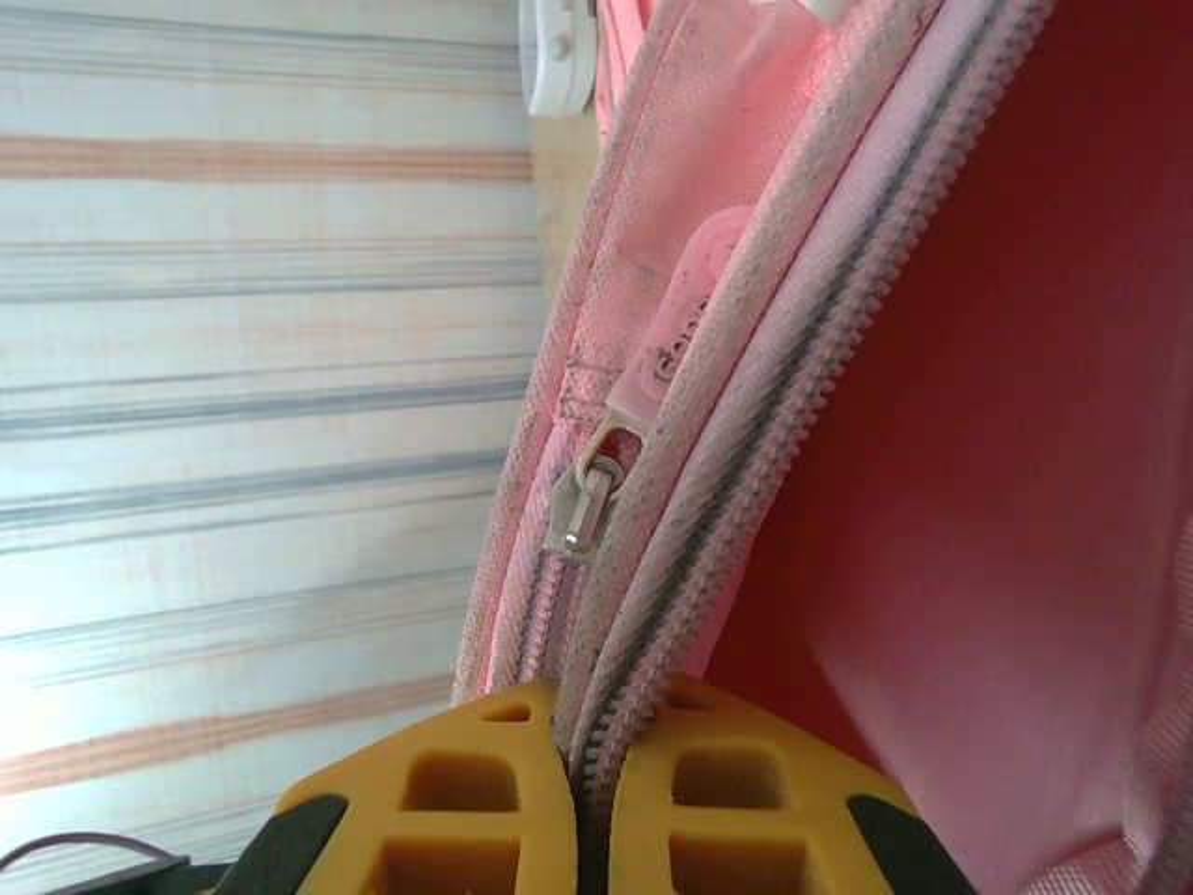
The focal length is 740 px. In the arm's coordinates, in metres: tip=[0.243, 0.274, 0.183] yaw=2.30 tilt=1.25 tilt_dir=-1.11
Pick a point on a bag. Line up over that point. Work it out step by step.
Bag: at (962, 606)
Where the gripper would land: (1046, 621)
Error right in the image ≈ -0.011 m
Error up in the image ≈ -0.002 m
Image right, in the arm's axes = (cos(yaw), sin(yaw)) = (cos(2.30), sin(2.30)) = (-0.666, 0.746)
Image up, in the arm's axes = (-sin(yaw), cos(yaw)) = (-0.746, -0.666)
Move = error right × image right + error up × image up = -0.011 × (-0.666, 0.746) + (-0.002) × (-0.746, -0.666) = (0.009, -0.007) m
New position = tip + move = (0.243, 0.274) + (0.009, -0.007) = (0.252, 0.267) m
Length of the move = √(0.009² + (-0.007)²) = 0.011 m
Lined up before the move (within 0.02 m)? 0.011 < 0.02, so yes
